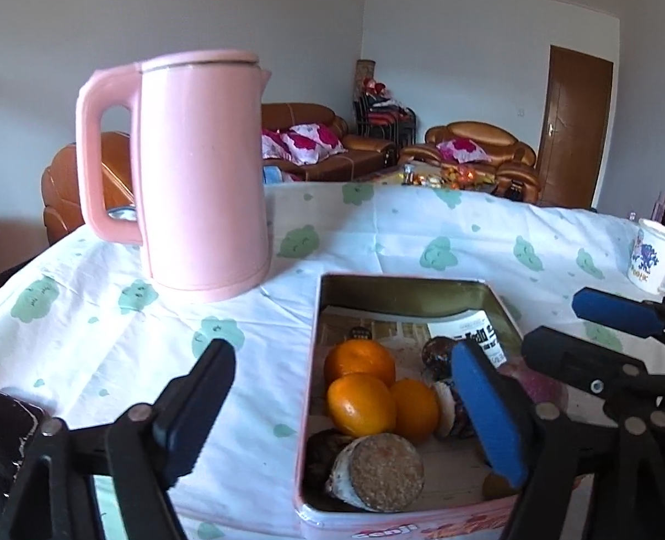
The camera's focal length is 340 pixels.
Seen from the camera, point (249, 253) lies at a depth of 32.6 centimetres.
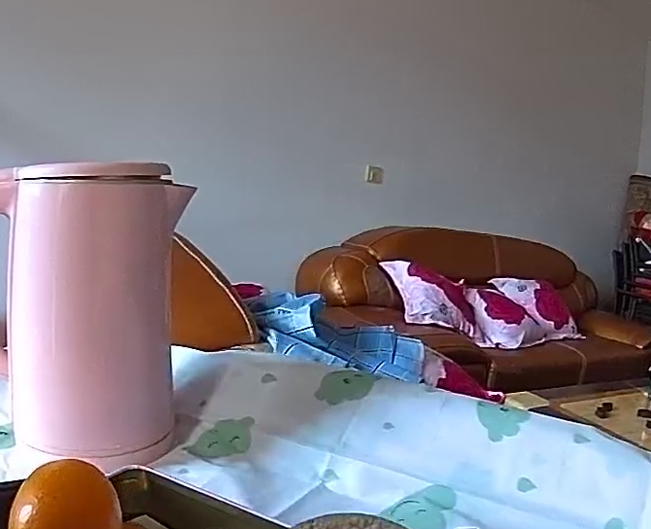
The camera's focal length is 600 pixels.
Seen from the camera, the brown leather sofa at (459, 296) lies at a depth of 267.1 centimetres.
